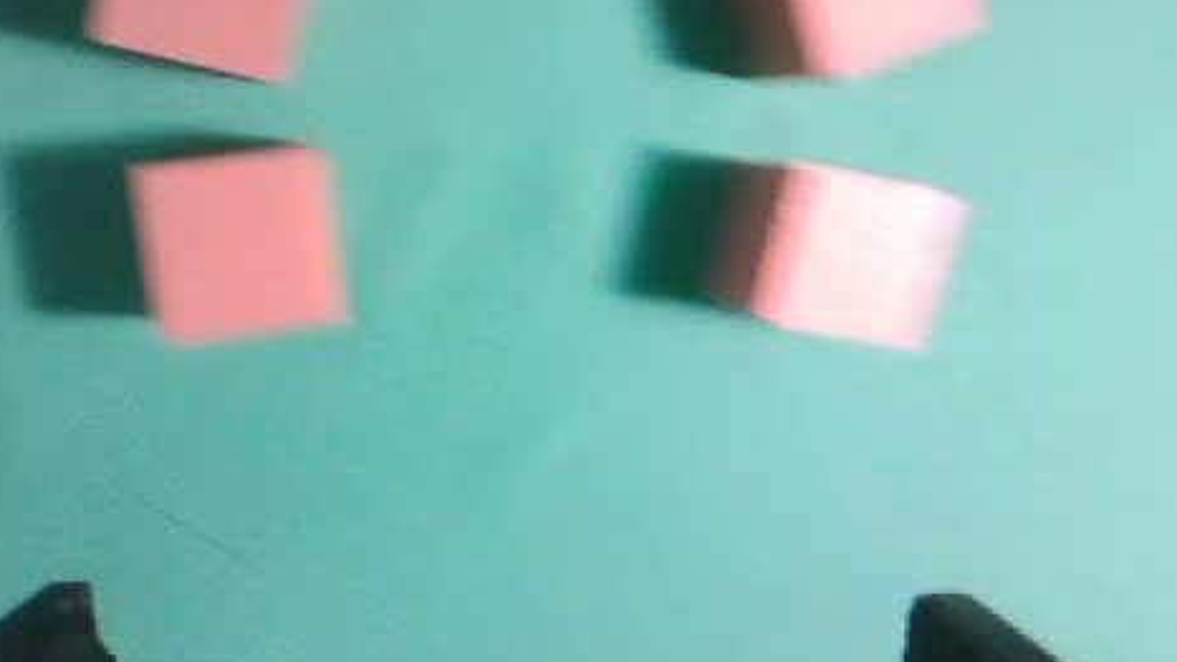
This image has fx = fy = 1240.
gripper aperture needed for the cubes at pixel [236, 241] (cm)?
3.4 cm

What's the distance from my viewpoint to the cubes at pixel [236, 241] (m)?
0.217 m

